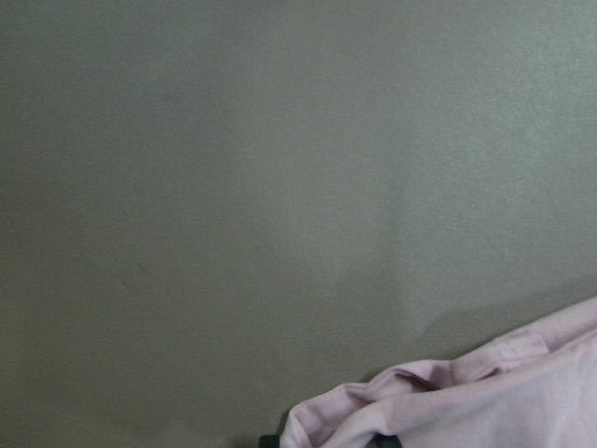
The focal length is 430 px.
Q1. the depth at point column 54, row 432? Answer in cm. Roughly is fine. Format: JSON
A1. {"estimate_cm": 18}

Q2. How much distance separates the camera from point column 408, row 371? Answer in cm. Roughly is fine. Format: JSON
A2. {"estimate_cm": 18}

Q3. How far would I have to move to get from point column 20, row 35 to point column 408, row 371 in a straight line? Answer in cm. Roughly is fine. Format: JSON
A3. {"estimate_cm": 23}

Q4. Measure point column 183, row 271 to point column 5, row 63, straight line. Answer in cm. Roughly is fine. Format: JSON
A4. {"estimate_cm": 13}

